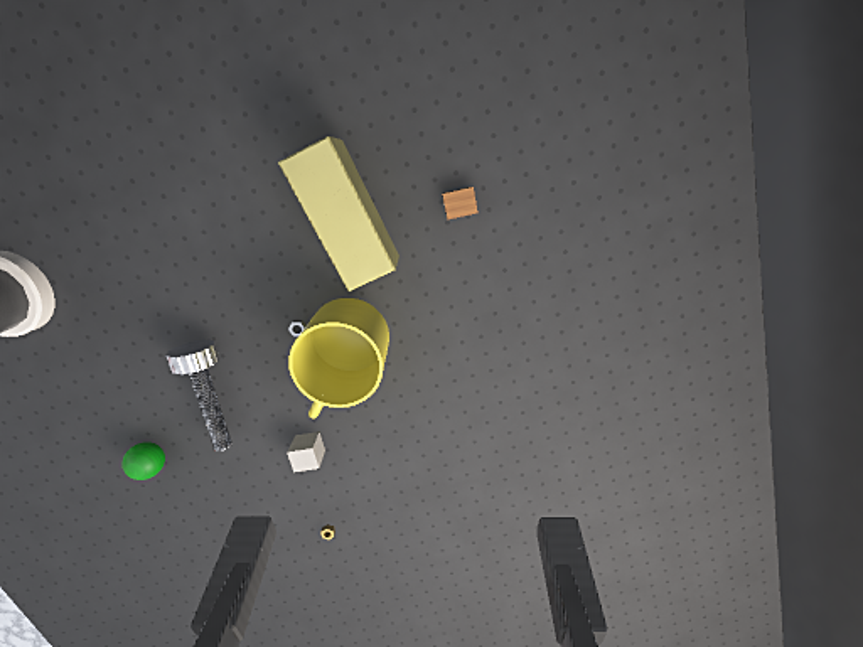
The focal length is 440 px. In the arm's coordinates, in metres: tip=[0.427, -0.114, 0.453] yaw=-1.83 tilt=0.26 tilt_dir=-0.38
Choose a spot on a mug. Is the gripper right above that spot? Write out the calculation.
Mug: at (339, 354)
Going straight down, the gripper lands at: (421, 250)
Error right in the picture ~ -0.094 m
Error up in the picture ~ -0.116 m
Picture right, in the arm's axes = (cos(yaw), sin(yaw)) = (cos(-1.83), sin(-1.83)) = (-0.256, -0.967)
Picture up, in the arm's axes = (-sin(yaw), cos(yaw)) = (0.967, -0.256)
Move = error right * picture right + error up * picture up = -0.094 * (-0.256, -0.967) + (-0.116) * (0.967, -0.256) = (-0.088, 0.121) m
Target = tip + move = (0.427, -0.114) + (-0.088, 0.121) = (0.339, 0.007) m
Distance to move = sqrt((-0.088)**2 + 0.121**2) = 0.150 m
Lined up (within 0.02 m)? 0.150 >= 0.02, so no
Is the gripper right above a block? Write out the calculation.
Block: at (459, 203)
Going straight down, the gripper lands at: (421, 250)
Error right in the picture ~ 0.039 m
Error up in the picture ~ 0.049 m
Picture right, in the arm's axes = (cos(yaw), sin(yaw)) = (cos(-1.83), sin(-1.83)) = (-0.256, -0.967)
Picture up, in the arm's axes = (-sin(yaw), cos(yaw)) = (0.967, -0.256)
Move = error right * picture right + error up * picture up = 0.039 * (-0.256, -0.967) + 0.049 * (0.967, -0.256) = (0.037, -0.050) m
Target = tip + move = (0.427, -0.114) + (0.037, -0.050) = (0.464, -0.164) m
Distance to move = sqrt(0.037**2 + (-0.050)**2) = 0.062 m
Lined up (within 0.02 m)? 0.062 >= 0.02, so no
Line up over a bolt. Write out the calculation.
Bolt: at (196, 364)
Going straight down, the gripper lands at: (421, 250)
Error right in the picture ~ -0.234 m
Error up in the picture ~ -0.108 m
Picture right, in the arm's axes = (cos(yaw), sin(yaw)) = (cos(-1.83), sin(-1.83)) = (-0.256, -0.967)
Picture up, in the arm's axes = (-sin(yaw), cos(yaw)) = (0.967, -0.256)
Move = error right * picture right + error up * picture up = -0.234 * (-0.256, -0.967) + (-0.108) * (0.967, -0.256) = (-0.045, 0.254) m
Target = tip + move = (0.427, -0.114) + (-0.045, 0.254) = (0.382, 0.140) m
Distance to move = sqrt((-0.045)**2 + 0.254**2) = 0.258 m
Lined up already (within 0.02 m)? 0.258 >= 0.02, so no
